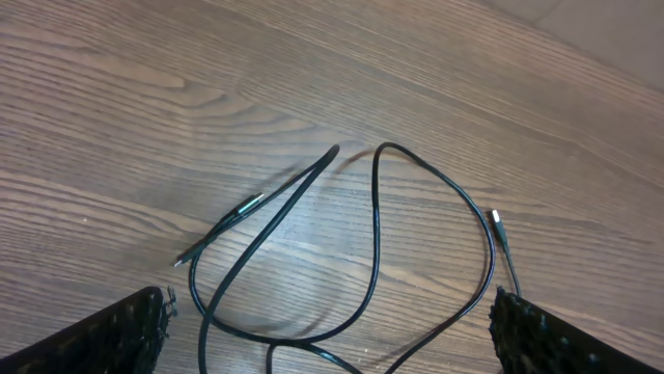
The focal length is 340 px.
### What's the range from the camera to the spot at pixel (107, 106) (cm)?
29.5 cm

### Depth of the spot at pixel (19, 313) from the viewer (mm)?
253 mm

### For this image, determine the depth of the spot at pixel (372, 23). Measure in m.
0.396 m

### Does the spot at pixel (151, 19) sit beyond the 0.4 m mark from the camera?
No

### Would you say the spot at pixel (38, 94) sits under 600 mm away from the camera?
Yes

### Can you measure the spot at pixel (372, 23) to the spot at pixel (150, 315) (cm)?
39.4 cm

